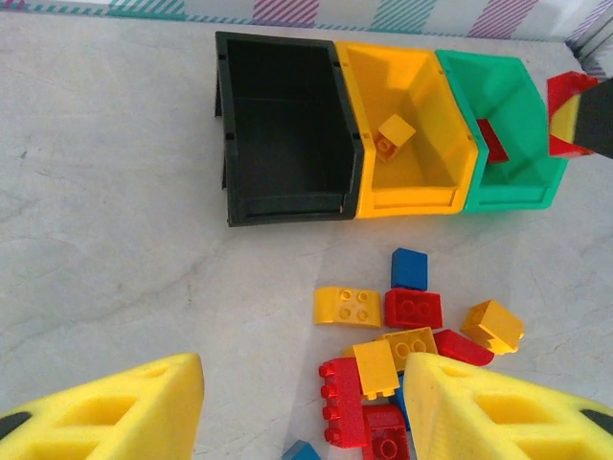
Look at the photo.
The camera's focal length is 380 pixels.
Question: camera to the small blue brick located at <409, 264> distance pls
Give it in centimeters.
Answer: 36.8 centimeters

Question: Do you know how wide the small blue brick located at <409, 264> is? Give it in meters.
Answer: 0.036 meters

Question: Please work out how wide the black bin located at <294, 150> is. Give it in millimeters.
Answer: 119 millimeters

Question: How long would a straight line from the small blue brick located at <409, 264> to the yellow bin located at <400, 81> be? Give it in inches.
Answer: 8.7 inches

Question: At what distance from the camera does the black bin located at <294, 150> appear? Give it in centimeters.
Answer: 40.9 centimeters

